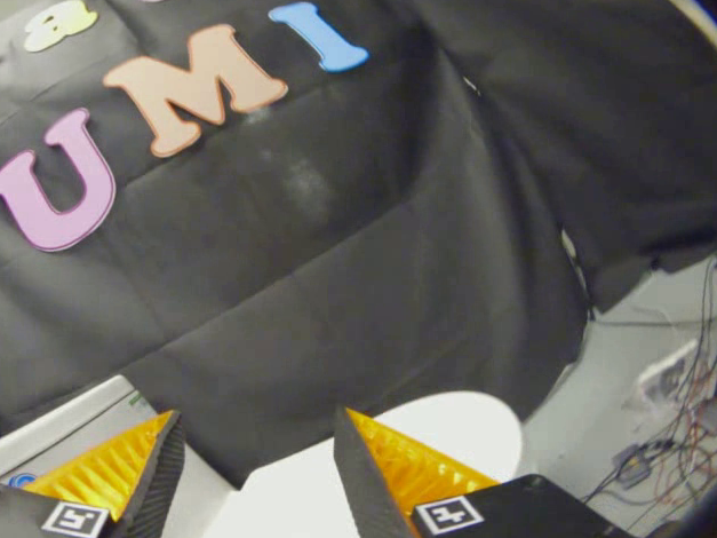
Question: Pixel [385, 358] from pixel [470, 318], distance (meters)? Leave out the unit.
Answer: 0.236

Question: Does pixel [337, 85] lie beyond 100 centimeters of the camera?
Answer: no

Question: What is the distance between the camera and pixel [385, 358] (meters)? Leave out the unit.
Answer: 0.810

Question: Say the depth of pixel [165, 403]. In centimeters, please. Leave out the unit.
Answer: 65.2

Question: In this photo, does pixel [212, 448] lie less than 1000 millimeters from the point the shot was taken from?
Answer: yes

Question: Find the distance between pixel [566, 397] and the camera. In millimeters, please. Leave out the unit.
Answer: 826

